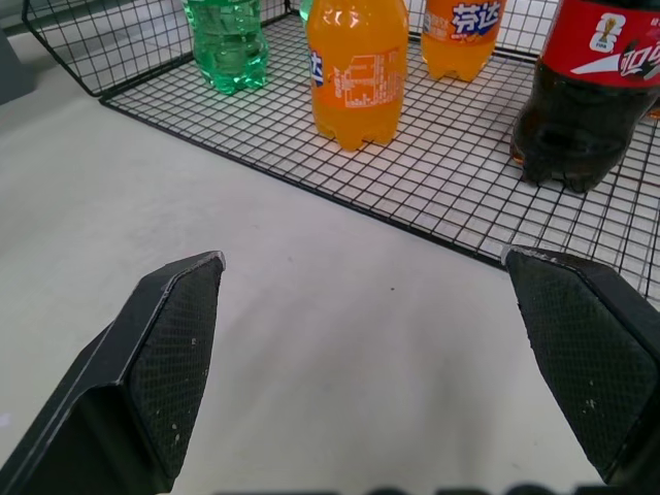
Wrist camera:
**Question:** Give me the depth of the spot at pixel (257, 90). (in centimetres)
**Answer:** 35.0 centimetres

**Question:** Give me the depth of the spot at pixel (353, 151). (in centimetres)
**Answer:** 27.7 centimetres

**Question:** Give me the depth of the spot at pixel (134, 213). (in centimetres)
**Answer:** 23.4 centimetres

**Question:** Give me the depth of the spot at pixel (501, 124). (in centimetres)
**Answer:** 29.4 centimetres

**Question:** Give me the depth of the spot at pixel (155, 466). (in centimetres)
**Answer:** 6.5 centimetres

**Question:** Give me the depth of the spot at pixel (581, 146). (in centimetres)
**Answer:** 21.9 centimetres

